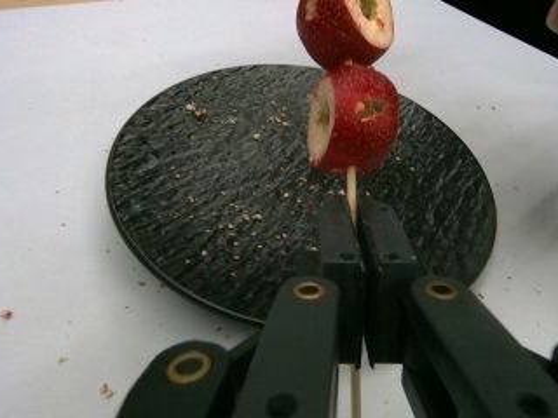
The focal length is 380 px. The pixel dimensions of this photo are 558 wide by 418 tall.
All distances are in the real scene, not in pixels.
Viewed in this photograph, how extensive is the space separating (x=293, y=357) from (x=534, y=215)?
0.784 feet

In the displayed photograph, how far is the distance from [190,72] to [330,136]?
247mm

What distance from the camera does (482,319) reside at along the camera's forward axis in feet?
0.194

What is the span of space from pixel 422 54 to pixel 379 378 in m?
0.339

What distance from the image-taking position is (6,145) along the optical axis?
22.9 centimetres

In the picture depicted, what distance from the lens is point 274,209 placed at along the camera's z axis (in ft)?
0.656

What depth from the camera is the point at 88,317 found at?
16.3cm

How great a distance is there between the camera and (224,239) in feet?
0.590

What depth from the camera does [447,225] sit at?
0.636 feet

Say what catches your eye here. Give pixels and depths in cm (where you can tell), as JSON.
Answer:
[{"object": "skewer", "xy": [351, 197]}, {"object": "plate", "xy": [206, 201], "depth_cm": 19.7}]

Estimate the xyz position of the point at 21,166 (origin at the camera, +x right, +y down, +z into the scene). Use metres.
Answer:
(-0.139, -0.023, 0.219)

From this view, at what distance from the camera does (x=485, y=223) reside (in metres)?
0.191

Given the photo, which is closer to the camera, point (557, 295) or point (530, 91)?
point (557, 295)

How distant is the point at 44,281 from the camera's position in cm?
17.3

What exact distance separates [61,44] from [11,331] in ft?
0.804

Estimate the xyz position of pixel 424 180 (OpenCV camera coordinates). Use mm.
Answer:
(89, -18, 223)

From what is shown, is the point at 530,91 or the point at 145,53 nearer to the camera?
the point at 145,53

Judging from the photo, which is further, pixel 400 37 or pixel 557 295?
pixel 400 37
